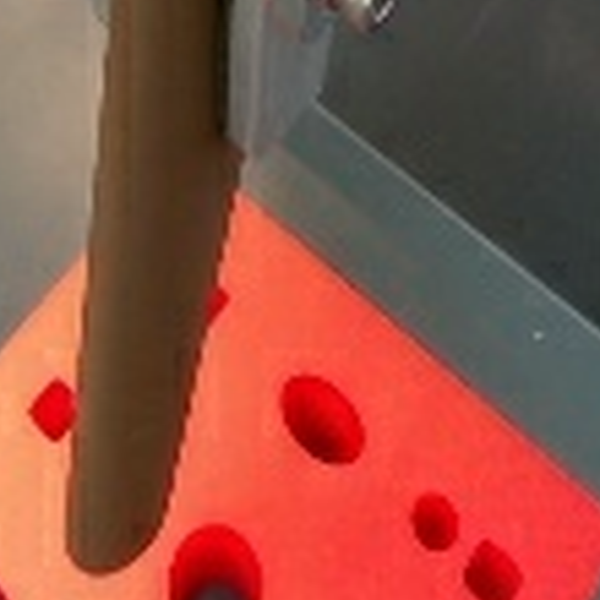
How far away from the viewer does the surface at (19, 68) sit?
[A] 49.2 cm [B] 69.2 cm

A

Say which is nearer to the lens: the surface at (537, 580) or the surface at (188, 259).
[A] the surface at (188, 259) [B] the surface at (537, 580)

A

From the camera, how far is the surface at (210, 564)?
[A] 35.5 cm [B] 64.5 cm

A

